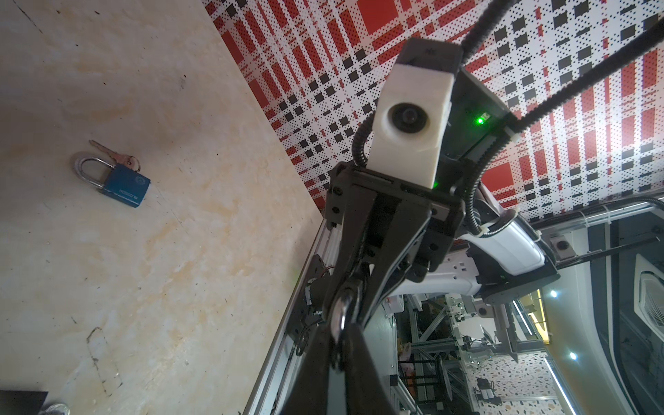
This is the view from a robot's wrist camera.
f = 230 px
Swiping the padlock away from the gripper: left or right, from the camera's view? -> Left.
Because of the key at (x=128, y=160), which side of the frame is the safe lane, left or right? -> Right.
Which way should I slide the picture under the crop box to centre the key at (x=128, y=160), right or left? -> Right.
